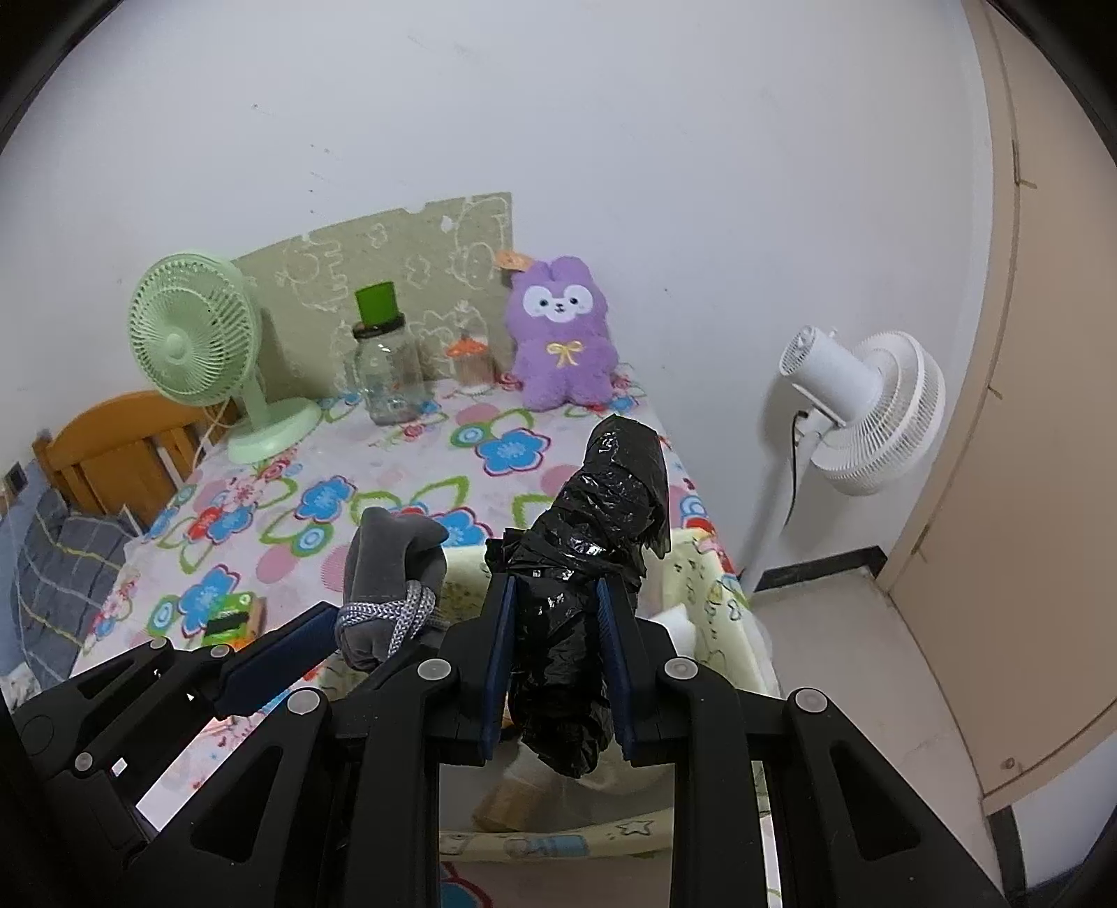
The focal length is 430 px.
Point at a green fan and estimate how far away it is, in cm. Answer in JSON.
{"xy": [215, 326], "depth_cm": 36.3}
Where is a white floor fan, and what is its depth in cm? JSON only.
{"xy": [878, 395], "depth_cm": 50.4}
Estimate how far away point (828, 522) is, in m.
0.998
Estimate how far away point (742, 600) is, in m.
0.194
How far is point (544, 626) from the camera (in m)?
0.106
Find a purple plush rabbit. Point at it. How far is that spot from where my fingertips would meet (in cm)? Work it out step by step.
Where the fingertips would meet: at (558, 597), depth ≈ 12.9 cm
Purple plush rabbit: at (556, 307), depth ≈ 52.2 cm
Ahead = object depth - fingertip depth = 52.2 - 12.9 = 39.3 cm
Right of the fingertips ≈ 0.1 cm
Down from the fingertips ≈ -25.6 cm
Distance = √(ahead² + right² + down²) = √(39.3² + 0.1² + (-25.6)²) = 46.9 cm
